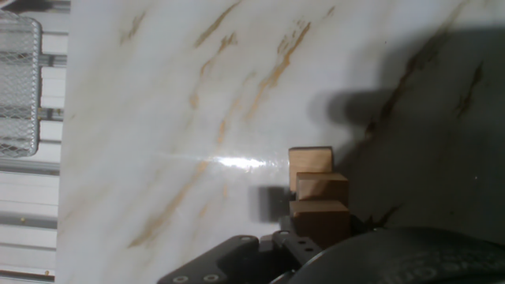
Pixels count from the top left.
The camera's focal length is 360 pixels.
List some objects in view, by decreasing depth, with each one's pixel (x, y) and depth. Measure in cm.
- metal wire mesh basket: [20, 37], 29.8 cm
- wooden block: [301, 159], 25.2 cm
- wooden block: [310, 186], 20.4 cm
- wooden block: [327, 222], 17.0 cm

